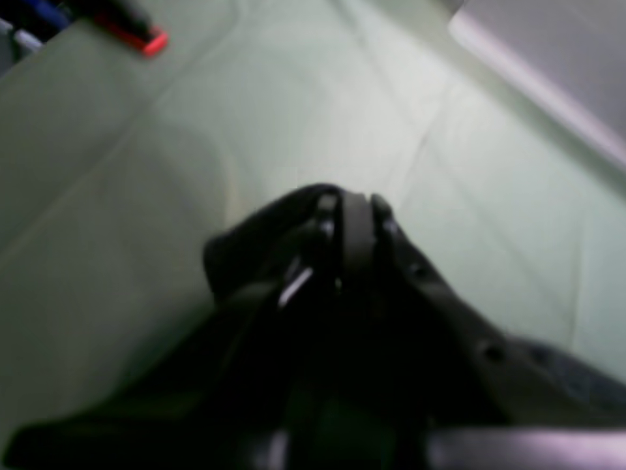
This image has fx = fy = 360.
Work out which of the table cloth at pixel (508, 216) and the point at (44, 250) is closer to the camera.
[1] the point at (44, 250)
[2] the table cloth at pixel (508, 216)
1
Work out which of the point at (574, 41) and the point at (55, 355) is closer to the camera.
[1] the point at (574, 41)
[2] the point at (55, 355)
2
Work out which of the point at (18, 213) and the point at (139, 91) is closer to the camera.
[1] the point at (18, 213)
[2] the point at (139, 91)
1
Work out which of the point at (411, 113) and the point at (325, 171) is closer to the camera.
[1] the point at (325, 171)
[2] the point at (411, 113)
1
How far off is the table cloth at pixel (508, 216) from the point at (139, 91)?
[1] 230 millimeters
[2] 410 millimeters
2
What distance separates the point at (18, 213) from the point at (55, 355)?
[1] 106 millimeters
[2] 232 millimeters
1
distance from the point at (574, 41) to the point at (44, 250)?
[1] 302 millimeters
[2] 202 millimeters
[3] 673 millimeters
[4] 451 millimeters
3
